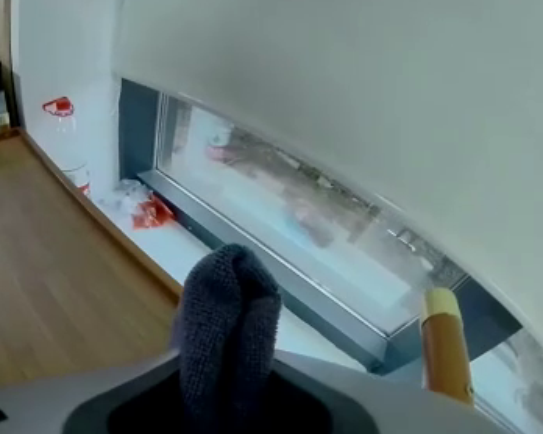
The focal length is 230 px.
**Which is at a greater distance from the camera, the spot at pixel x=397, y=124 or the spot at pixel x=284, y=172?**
the spot at pixel x=284, y=172

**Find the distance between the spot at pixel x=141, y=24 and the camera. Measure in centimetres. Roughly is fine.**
roughly 35 cm

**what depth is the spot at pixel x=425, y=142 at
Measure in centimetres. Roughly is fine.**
roughly 24 cm

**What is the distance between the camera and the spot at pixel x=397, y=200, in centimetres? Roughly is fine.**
roughly 28 cm

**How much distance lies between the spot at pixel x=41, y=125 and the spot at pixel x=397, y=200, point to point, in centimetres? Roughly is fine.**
roughly 68 cm

